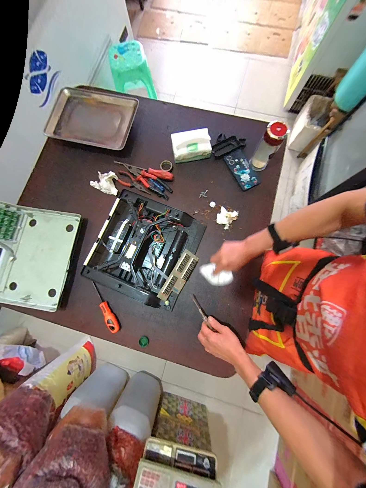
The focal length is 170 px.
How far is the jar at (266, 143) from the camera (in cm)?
58.9
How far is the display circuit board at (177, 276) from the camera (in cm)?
57.7
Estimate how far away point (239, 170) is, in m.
0.653
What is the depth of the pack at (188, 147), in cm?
65.1
